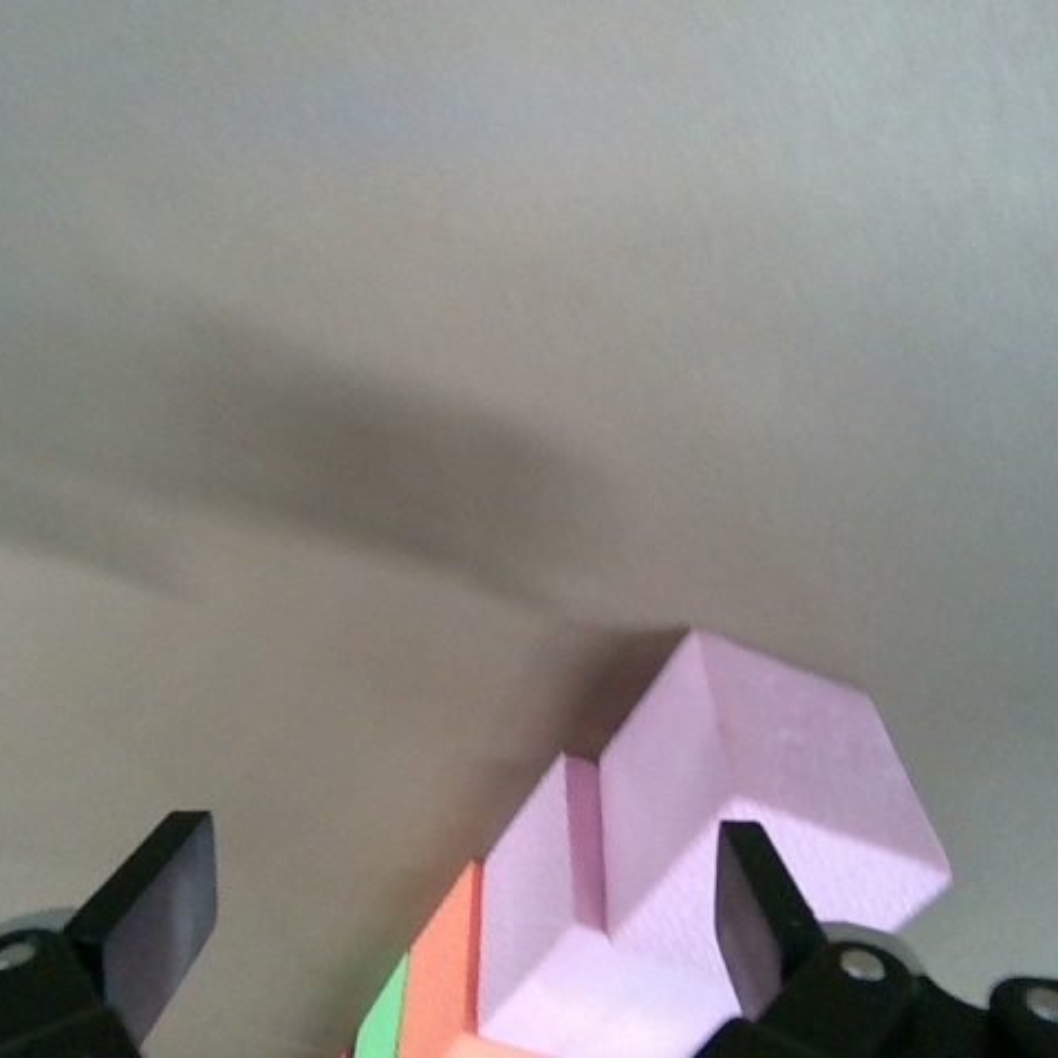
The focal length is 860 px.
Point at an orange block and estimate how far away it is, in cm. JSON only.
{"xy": [441, 979], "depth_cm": 26.8}
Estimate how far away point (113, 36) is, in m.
0.164
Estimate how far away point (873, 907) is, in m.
0.198
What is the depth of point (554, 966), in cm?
21.8
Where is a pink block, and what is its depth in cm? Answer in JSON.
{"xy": [737, 737], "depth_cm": 20.1}
